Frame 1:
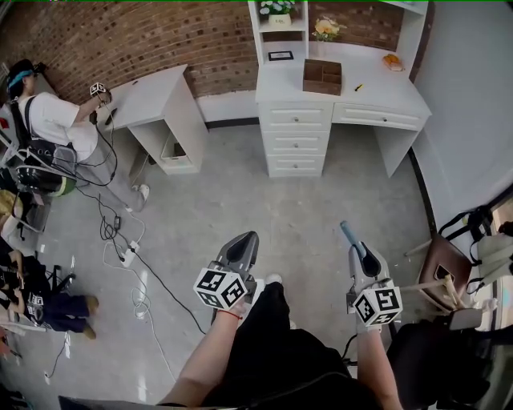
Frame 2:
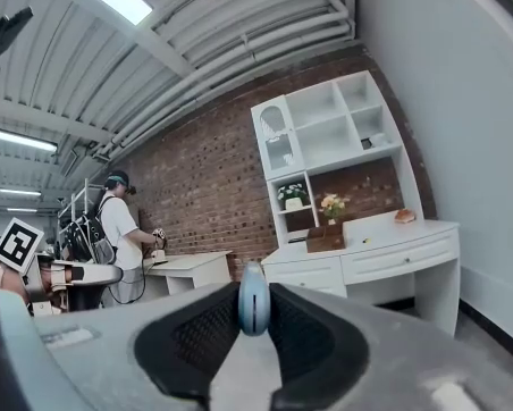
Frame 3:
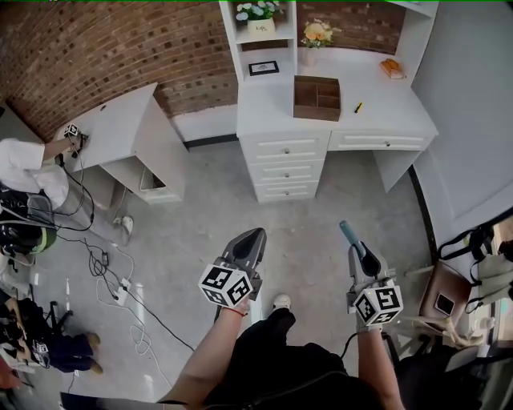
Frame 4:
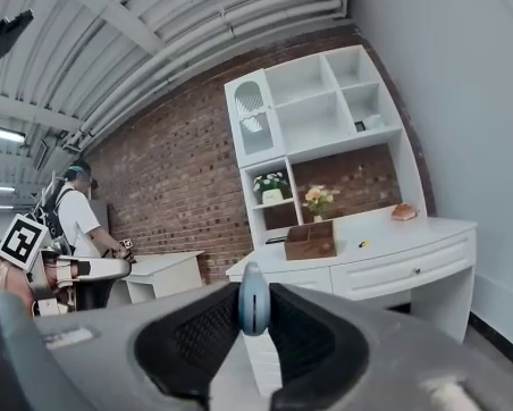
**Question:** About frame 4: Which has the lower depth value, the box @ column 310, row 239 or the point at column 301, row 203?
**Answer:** The box @ column 310, row 239.

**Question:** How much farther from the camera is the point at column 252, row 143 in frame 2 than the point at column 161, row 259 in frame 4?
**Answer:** 36 centimetres.

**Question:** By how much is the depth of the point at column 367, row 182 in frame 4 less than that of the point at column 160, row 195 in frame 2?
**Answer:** 106 centimetres.

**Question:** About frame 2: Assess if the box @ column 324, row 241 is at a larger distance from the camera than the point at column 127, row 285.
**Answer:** No.

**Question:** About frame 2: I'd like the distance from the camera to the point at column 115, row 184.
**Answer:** 118 centimetres.

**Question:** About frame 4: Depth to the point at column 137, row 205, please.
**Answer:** 175 centimetres.

